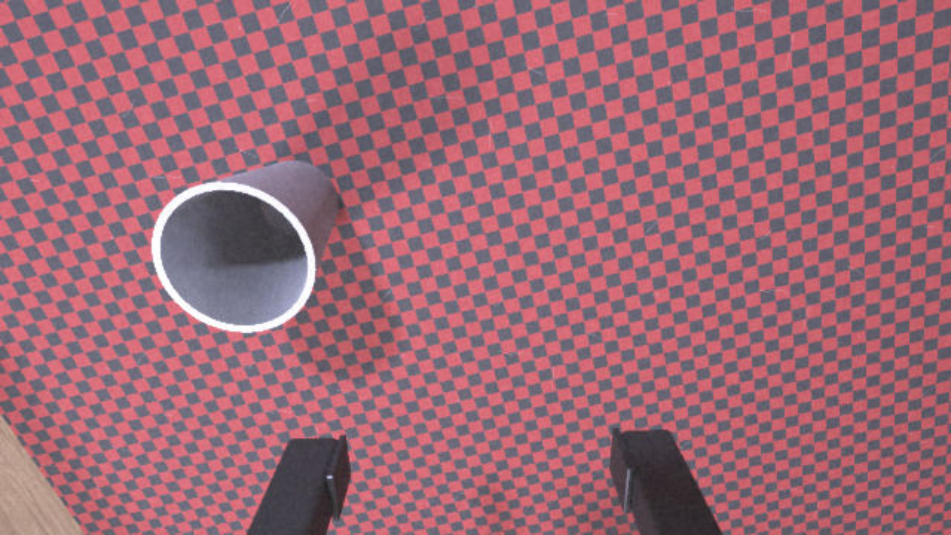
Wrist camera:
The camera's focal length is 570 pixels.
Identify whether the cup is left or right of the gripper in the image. left
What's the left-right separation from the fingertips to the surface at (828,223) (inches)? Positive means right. +8.4
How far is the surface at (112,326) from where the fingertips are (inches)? 12.2
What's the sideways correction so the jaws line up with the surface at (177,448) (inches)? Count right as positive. -8.1
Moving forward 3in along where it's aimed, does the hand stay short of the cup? Yes.
